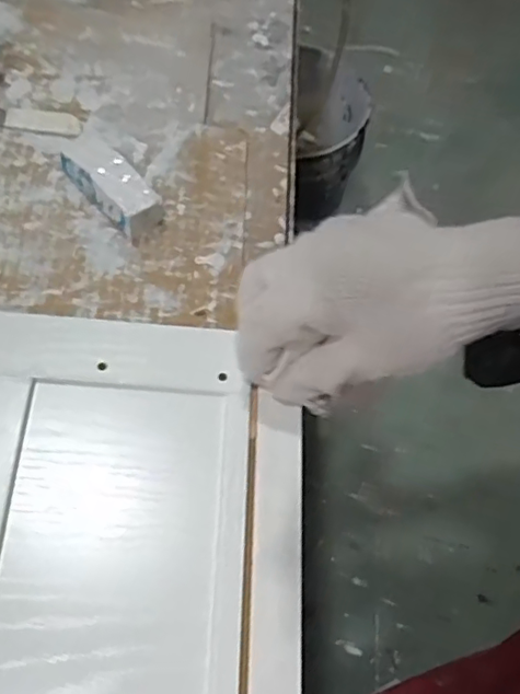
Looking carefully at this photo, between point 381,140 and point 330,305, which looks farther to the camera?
point 381,140

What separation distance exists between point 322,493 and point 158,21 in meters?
0.837

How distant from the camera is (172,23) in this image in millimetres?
515

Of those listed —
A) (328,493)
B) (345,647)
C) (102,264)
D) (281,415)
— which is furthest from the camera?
(328,493)

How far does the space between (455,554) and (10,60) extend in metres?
1.013

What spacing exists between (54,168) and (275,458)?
0.246m

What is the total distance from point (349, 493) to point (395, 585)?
0.186 meters

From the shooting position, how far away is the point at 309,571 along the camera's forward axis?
1.058m

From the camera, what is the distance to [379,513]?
114.5cm

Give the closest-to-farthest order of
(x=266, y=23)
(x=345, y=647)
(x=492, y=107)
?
(x=266, y=23) → (x=345, y=647) → (x=492, y=107)

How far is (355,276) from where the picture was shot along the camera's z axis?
27.3 centimetres

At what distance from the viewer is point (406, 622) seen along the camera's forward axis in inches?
40.70

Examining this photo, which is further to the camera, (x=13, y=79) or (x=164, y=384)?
(x=13, y=79)

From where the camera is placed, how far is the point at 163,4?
533mm

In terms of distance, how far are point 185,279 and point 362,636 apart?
2.824 feet

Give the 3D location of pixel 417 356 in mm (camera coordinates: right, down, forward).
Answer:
(68, 7, 285)

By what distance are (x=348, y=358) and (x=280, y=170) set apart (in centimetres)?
19.5

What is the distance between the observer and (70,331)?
332 millimetres

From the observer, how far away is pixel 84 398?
313 mm

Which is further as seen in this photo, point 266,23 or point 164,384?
point 266,23

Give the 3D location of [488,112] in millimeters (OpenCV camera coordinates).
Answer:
(626, -621, 1977)

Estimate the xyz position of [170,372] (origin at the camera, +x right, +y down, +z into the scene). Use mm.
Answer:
(-48, 16, 327)

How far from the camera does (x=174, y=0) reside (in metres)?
0.537
